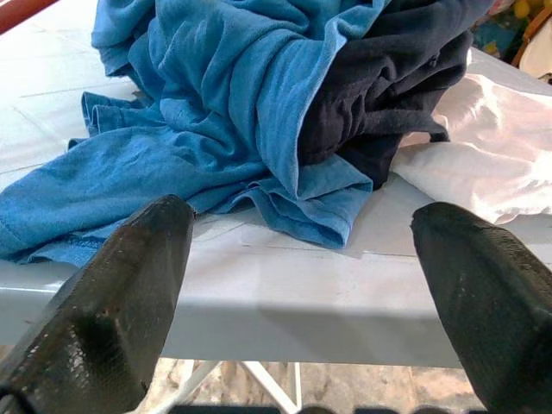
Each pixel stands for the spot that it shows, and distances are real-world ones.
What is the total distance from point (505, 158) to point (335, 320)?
12.6 centimetres

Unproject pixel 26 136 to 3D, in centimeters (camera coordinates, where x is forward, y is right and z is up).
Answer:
(21.3, -15.2, 4.2)

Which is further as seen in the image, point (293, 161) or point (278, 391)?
point (278, 391)

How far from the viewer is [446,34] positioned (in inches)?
6.47

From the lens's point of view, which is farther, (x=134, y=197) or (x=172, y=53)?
(x=172, y=53)

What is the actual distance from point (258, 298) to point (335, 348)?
1.70 inches

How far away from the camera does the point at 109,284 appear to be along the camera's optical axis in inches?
2.39

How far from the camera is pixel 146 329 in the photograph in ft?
0.229

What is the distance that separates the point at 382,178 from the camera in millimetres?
195

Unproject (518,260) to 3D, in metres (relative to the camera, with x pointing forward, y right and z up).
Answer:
(0.066, 0.046, -0.011)

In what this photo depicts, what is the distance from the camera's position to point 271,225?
0.170m

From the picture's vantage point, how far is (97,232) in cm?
14.6

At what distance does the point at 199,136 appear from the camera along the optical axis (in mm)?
183

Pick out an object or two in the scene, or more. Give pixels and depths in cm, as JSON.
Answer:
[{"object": "blue shirt", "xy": [216, 111], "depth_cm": 18.7}, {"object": "dark garment", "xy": [388, 96], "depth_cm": 17.8}]

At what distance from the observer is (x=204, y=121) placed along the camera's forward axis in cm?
18.6

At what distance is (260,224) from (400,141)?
0.328ft

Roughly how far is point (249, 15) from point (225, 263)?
112 millimetres

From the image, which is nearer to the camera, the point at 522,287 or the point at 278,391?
the point at 522,287
